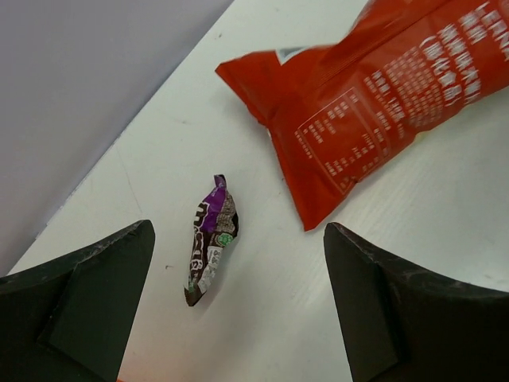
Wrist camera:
- Relative to my fingertips, how far to the side is the bag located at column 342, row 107?
- right 8.0cm
- From the tips of the fingers, how far forward along the approach axis is the bag?
- 13.3cm
- Fingertips to the purple packet: how far?
- 14.9cm
